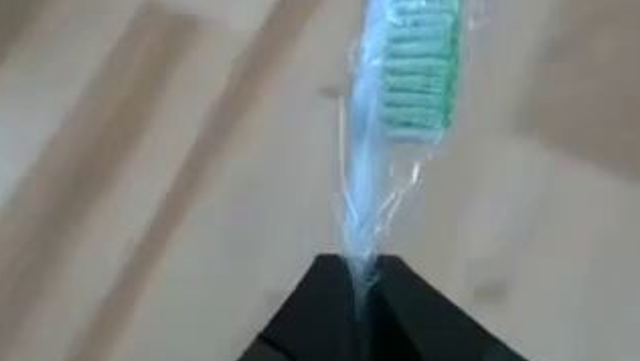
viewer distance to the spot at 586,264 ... 187 millimeters.
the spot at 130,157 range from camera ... 202 millimeters.
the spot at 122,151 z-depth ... 203 millimeters.
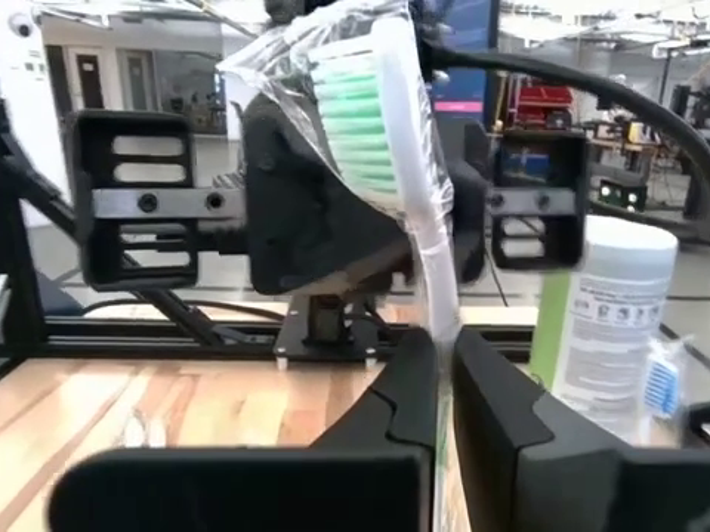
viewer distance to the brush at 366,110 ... 93 millimeters.
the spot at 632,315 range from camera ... 376 millimeters.
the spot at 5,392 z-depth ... 535 millimeters.
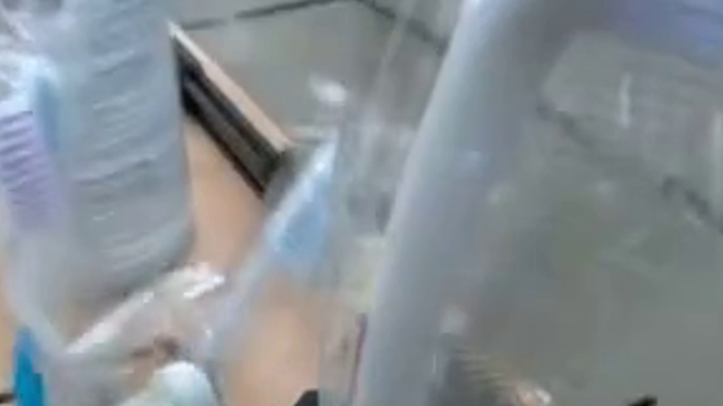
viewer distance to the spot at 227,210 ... 468 millimeters.
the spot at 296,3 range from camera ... 3058 millimeters.
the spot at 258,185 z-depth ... 490 millimeters.
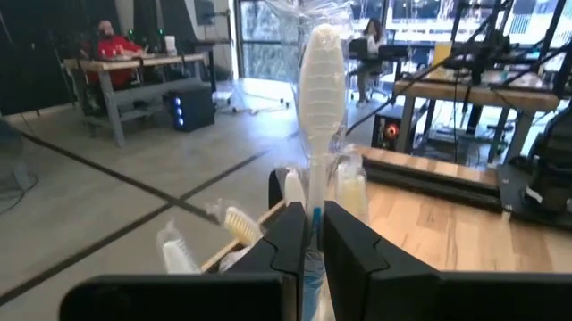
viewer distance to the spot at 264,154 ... 2839 millimeters.
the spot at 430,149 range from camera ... 2343 millimeters.
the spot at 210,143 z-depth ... 3127 millimeters.
